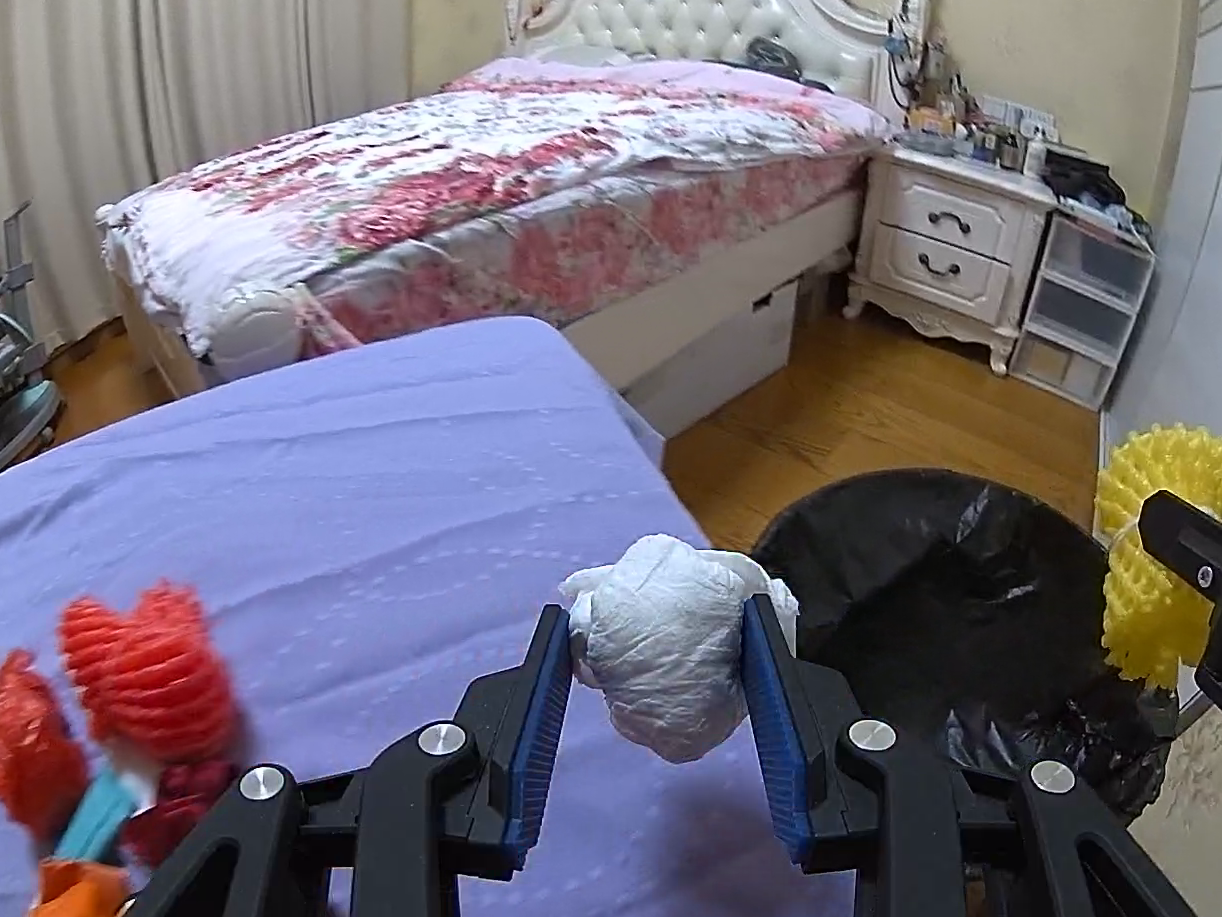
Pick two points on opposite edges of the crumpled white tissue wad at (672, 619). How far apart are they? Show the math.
True size: about 4.0 cm
Endpoints: (610, 721), (715, 550)
Size in pixels = sqrt((715 - 610)^2 + (721 - 550)^2) = 201 px
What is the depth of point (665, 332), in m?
1.079
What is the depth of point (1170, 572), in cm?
12.6
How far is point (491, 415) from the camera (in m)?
0.298
